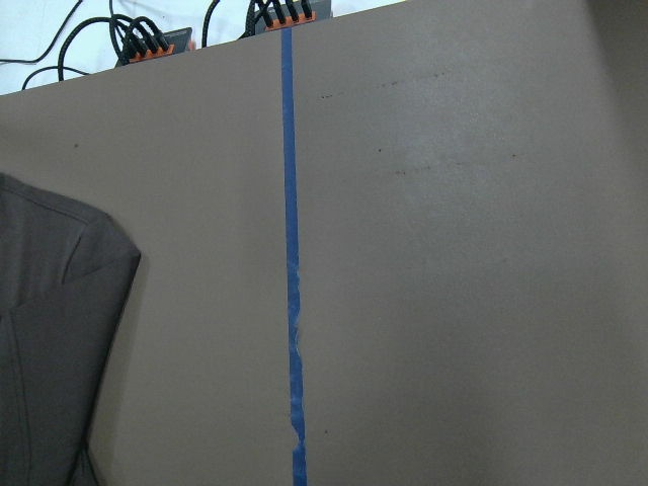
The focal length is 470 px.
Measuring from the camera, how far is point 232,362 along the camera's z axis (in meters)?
0.360

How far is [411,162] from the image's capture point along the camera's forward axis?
14.43 inches

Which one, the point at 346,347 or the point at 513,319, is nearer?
the point at 513,319

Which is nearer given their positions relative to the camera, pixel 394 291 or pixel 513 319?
pixel 513 319

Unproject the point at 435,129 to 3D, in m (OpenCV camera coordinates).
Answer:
(0.087, -0.089, 0.369)

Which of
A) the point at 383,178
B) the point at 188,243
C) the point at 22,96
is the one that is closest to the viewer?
the point at 383,178

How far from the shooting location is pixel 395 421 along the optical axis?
32.2 cm

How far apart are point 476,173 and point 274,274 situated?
173mm

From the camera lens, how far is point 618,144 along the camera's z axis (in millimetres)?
333

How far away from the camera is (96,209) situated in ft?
1.398

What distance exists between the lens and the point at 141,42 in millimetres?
547

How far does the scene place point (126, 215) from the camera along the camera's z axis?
1.375 ft

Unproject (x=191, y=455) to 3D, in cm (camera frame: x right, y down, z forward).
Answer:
(-10.0, 16.0, 34.9)

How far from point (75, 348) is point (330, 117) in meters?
0.287

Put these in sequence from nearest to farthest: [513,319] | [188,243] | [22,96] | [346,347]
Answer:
1. [513,319]
2. [346,347]
3. [188,243]
4. [22,96]

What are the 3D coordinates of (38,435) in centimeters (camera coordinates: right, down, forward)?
(-23.2, 15.7, 37.7)

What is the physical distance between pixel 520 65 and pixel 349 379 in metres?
0.274

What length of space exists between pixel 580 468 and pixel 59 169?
492 millimetres

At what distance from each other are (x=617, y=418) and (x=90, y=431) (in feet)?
1.252

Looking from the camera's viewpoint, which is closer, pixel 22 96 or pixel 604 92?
pixel 604 92

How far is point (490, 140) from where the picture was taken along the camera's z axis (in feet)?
1.169

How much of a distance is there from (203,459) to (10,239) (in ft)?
0.920

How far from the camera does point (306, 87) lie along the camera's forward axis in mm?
407
